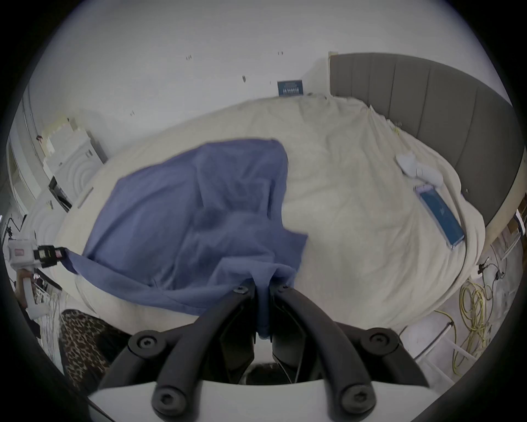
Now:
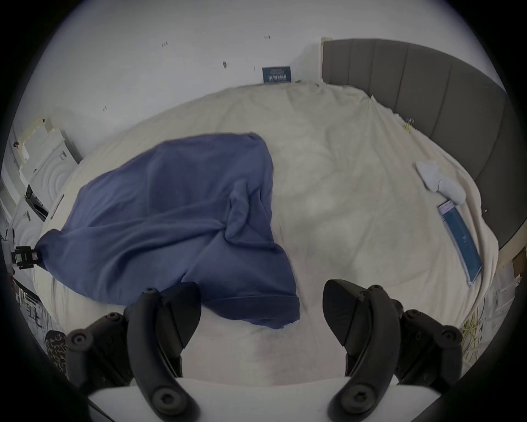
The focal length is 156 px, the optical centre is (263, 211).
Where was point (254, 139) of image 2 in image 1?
[275, 143]
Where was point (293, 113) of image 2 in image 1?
[303, 123]
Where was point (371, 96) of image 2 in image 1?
[370, 106]
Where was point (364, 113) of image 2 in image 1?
[360, 121]
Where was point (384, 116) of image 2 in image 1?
[377, 122]
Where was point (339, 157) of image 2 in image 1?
[334, 154]
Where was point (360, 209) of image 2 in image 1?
[346, 184]
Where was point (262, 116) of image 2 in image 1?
[280, 126]
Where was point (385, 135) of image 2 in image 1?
[374, 138]
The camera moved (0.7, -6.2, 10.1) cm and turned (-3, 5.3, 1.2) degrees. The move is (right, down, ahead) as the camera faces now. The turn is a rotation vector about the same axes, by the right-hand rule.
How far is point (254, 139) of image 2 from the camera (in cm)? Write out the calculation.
Same point in image 1: (275, 143)
Lens distortion: small
Corrected for the turn = (275, 143) rotated by (3, -5.3, -1.2) degrees = (259, 133)
Parallax in y = 133 - 139 = -6 px, too small to triangulate
Estimated depth ≈ 23.9 cm
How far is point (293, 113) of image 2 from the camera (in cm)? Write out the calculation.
Same point in image 1: (303, 123)
Lens distortion: too large to triangulate
Estimated depth ≈ 32.8 cm
